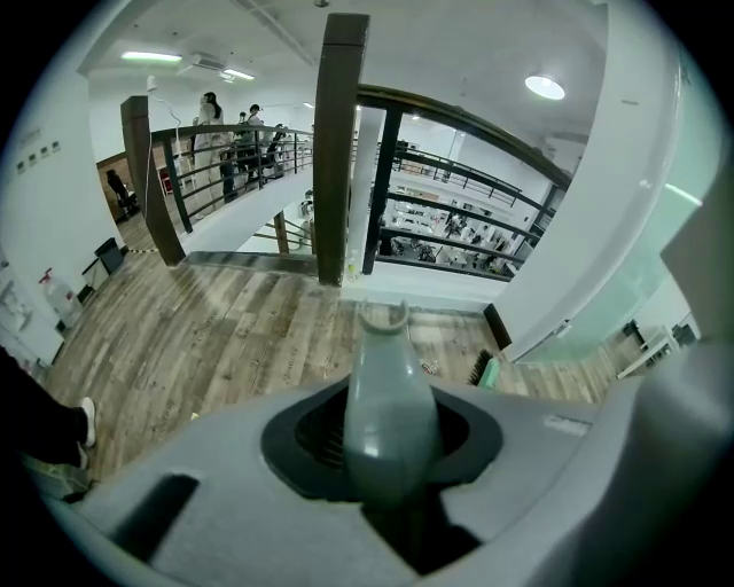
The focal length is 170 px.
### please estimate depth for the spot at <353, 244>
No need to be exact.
Somewhere near 42 in.

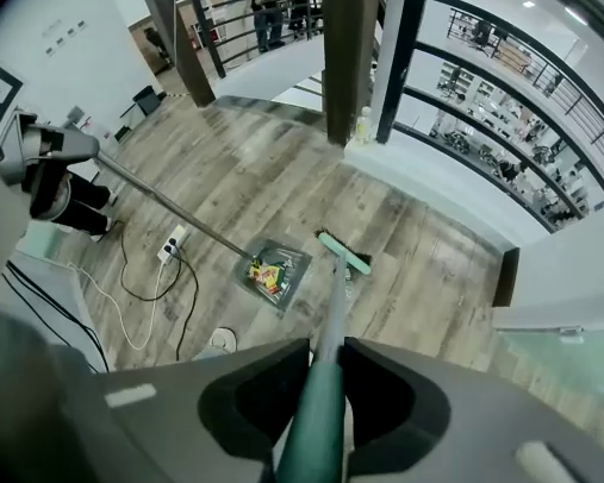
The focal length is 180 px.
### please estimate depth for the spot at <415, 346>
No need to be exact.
Somewhere near 22 in.

